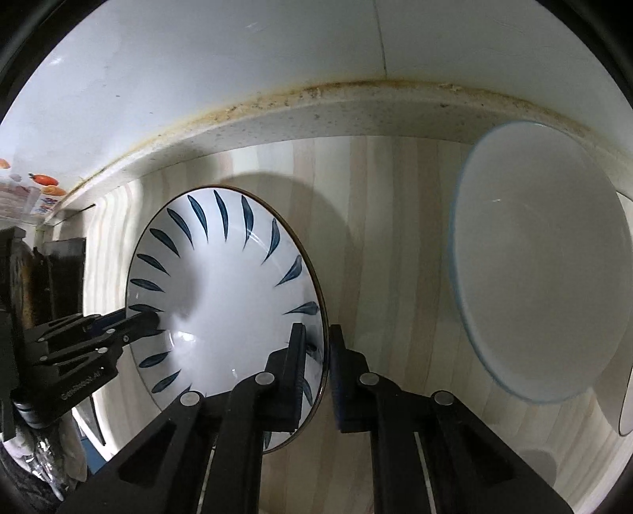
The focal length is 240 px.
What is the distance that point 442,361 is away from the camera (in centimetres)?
11.5

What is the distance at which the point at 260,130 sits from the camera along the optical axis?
0.142 m

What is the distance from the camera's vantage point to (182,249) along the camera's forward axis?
0.164 metres

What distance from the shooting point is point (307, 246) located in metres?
0.143

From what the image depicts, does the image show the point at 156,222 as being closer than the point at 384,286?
No

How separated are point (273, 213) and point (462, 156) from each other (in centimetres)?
11.8

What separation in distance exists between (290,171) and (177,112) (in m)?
0.097

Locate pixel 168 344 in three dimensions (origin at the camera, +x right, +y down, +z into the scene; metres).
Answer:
(-0.120, 0.063, 0.169)

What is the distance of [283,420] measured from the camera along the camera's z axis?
65 mm

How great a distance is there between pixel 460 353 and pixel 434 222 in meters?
0.074

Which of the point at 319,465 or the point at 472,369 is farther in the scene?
the point at 319,465

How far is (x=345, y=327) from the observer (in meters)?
0.133

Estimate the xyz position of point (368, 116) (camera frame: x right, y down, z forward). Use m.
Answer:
(0.031, -0.088, 0.119)

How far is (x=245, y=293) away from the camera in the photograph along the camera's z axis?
0.148 metres

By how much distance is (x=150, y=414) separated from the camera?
0.604 feet

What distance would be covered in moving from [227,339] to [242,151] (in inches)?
5.32

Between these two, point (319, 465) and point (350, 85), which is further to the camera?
point (319, 465)
